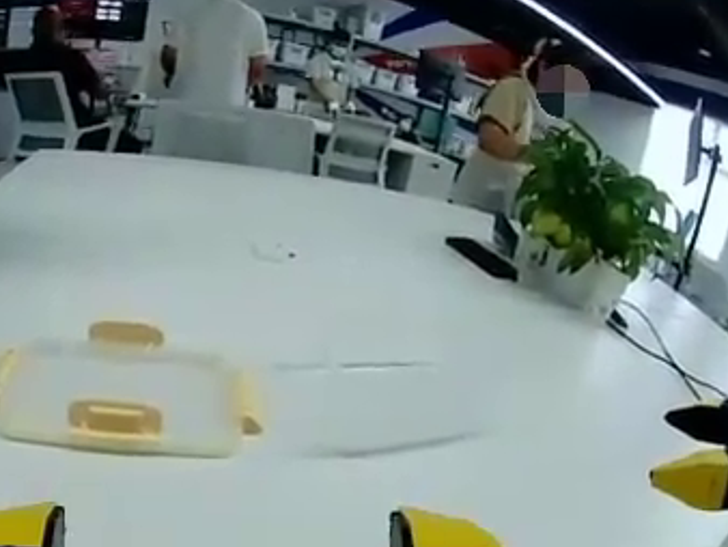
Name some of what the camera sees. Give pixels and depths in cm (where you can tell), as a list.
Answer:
- potted plant (582,216): 77.8 cm
- dark phone (483,259): 89.3 cm
- white table (192,255): 55.3 cm
- clear plastic container (362,403)

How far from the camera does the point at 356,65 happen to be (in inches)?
213.23

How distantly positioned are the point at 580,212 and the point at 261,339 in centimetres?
64.8

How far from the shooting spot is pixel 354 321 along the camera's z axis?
20.09 inches

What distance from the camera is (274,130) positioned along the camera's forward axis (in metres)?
1.22

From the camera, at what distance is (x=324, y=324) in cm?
48.5

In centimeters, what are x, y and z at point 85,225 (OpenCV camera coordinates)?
(-38.5, -7.4, 55.0)

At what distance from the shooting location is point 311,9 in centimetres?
524.9

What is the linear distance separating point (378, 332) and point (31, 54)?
256.8 centimetres

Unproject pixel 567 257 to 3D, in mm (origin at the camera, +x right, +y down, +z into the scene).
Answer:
(388, -35, 797)

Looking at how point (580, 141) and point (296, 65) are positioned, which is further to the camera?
point (296, 65)

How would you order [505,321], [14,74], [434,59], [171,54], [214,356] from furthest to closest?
[434,59] > [171,54] > [14,74] > [505,321] > [214,356]

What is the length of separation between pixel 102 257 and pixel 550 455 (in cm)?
53.6

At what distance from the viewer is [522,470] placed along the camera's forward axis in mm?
355

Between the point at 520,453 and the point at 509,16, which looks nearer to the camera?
the point at 520,453

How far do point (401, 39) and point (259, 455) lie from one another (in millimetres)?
6481

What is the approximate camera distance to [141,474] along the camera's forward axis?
0.771 ft

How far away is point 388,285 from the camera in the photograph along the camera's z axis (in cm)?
64.1
